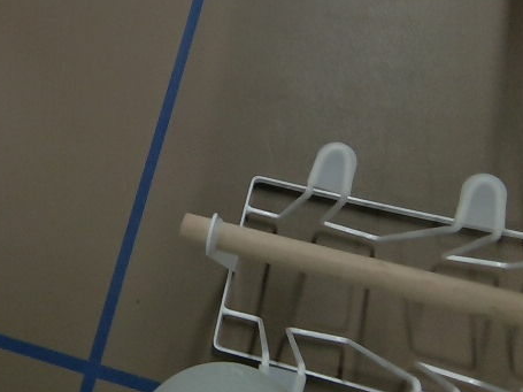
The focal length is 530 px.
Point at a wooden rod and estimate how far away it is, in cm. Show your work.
Position in the image: (514, 308)
Opposite edges: (383, 290), (390, 262)
Size in the image = √((390 − 383)² + (290 − 262)²) = 29 px
True size ≈ 1.2 cm
Depth = focal length × true size / size in the image = 530 × 1.2 / 29 = 21.9 cm
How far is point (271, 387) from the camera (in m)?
0.171
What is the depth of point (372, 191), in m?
0.403
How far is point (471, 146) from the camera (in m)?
0.401
